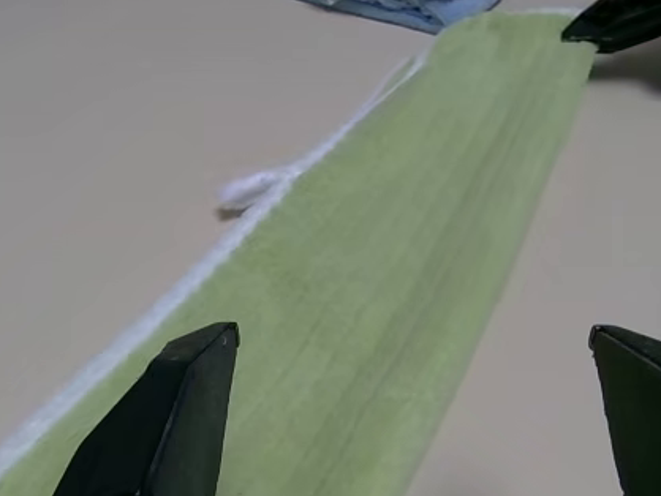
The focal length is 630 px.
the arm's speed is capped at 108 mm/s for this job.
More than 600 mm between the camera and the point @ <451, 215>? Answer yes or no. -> No
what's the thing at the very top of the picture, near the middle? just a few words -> some crumpled blue fabric
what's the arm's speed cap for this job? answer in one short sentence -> the arm's speed is capped at 108 mm/s.
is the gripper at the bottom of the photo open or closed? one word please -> open
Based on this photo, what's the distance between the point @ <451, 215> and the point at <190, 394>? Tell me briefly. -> Best guess: 174 mm.
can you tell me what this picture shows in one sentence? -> a long piece of green cloth with a white edge lies across a pale surface, with dark gripper fingers at the bottom, another dark tip at the top right and some blue fabric at the top.
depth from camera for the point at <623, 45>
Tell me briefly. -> About 332 mm from the camera.
